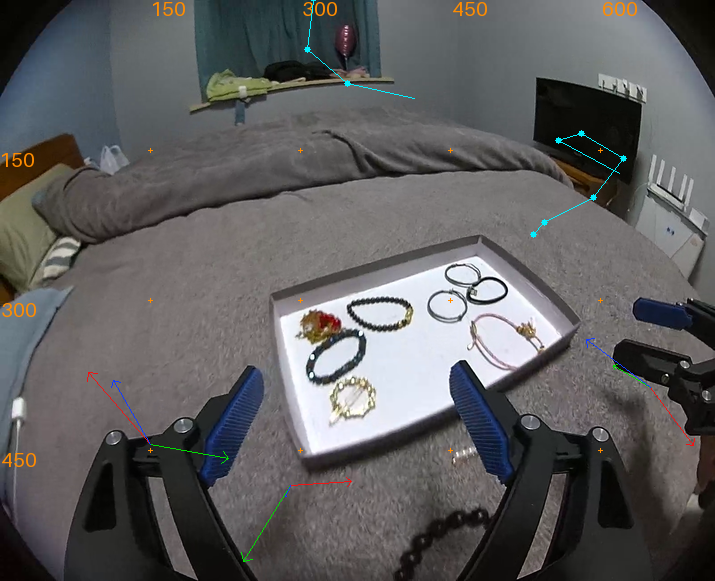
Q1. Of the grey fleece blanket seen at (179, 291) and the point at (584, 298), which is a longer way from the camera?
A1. the grey fleece blanket seen at (179, 291)

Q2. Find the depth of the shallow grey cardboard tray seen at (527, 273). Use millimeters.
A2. 287 millimetres

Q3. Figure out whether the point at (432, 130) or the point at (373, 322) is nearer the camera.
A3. the point at (373, 322)

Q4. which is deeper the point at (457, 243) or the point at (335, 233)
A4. the point at (335, 233)

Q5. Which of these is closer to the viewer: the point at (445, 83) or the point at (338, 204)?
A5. the point at (338, 204)

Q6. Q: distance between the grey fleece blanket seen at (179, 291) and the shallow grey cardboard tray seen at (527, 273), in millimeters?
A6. 487 millimetres

